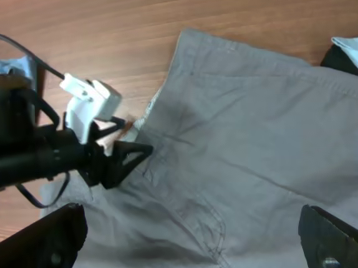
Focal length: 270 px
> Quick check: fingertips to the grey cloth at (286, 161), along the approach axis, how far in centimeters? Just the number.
25.0
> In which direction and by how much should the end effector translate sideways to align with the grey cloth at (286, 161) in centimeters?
right by 13.1
